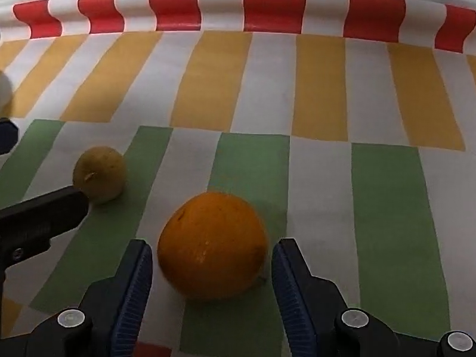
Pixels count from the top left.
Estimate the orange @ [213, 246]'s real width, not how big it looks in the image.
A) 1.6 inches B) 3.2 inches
A
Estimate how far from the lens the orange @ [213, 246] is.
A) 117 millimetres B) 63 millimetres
A
